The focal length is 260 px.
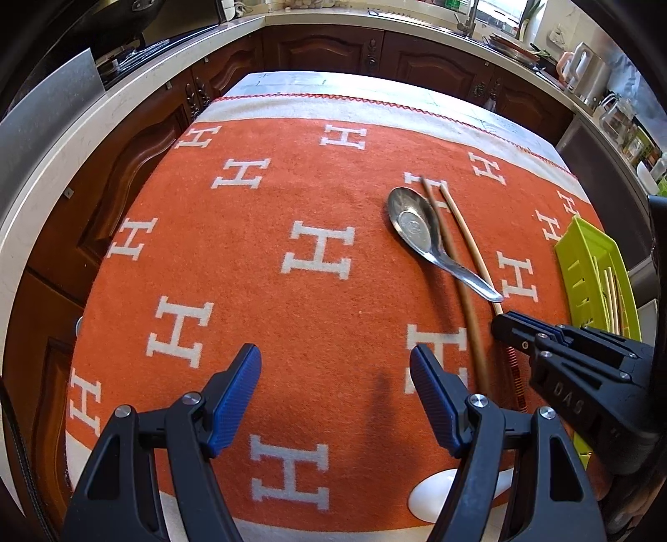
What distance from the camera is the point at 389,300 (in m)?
0.167

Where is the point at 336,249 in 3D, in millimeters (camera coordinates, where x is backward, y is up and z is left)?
(-180, 24, -3)

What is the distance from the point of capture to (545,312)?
0.169 meters

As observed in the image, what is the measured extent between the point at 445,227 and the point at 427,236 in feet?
0.084

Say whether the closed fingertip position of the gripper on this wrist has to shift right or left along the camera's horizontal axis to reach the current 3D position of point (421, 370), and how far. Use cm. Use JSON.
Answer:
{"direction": "right", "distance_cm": 3.9}

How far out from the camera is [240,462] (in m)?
0.117

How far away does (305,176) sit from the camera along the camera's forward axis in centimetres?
21.1

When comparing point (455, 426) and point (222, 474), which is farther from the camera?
point (222, 474)

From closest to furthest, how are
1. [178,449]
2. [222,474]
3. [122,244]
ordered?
[178,449], [222,474], [122,244]

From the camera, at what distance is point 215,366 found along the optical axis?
141 mm

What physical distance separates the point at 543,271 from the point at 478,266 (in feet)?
0.298

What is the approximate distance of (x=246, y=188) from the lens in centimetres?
20.2

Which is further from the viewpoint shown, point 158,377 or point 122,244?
point 122,244

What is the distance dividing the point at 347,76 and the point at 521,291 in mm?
428

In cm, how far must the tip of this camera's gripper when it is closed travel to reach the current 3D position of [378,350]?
3.7

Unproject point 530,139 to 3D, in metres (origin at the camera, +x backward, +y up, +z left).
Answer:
(-0.328, 0.280, -0.389)

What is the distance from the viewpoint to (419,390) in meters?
0.104

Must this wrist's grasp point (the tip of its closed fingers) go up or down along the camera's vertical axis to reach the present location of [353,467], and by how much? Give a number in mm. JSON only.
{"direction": "down", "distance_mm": 72}

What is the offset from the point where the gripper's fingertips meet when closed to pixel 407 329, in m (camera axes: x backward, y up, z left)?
(-0.028, 0.005, -0.049)

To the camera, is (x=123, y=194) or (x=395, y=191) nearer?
(x=395, y=191)

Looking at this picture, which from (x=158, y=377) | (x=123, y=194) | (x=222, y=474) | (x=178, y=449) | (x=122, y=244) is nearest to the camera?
(x=178, y=449)

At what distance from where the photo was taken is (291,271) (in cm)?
17.1

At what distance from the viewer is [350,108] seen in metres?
0.274

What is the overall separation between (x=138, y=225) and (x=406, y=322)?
0.786 ft

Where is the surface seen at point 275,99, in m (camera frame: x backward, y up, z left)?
(-0.280, 0.251, 0.077)

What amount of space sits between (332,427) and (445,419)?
78 mm

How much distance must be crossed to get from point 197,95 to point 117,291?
41.1 cm
